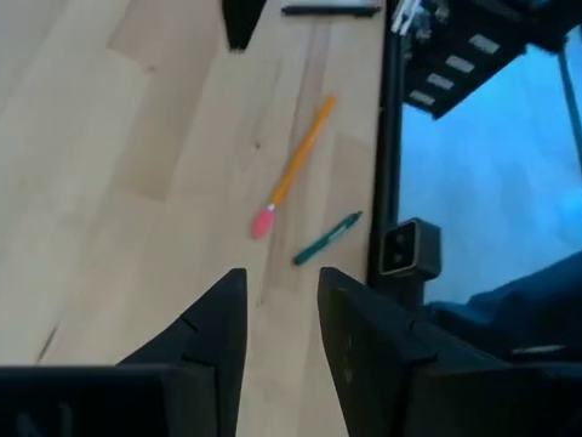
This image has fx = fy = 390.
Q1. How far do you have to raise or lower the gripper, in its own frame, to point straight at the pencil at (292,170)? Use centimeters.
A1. down by 2.4

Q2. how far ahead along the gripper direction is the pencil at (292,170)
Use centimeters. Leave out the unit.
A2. 26.6

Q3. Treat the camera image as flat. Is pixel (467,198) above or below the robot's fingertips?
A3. above

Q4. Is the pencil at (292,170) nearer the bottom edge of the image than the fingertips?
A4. no

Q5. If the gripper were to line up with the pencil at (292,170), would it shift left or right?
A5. right

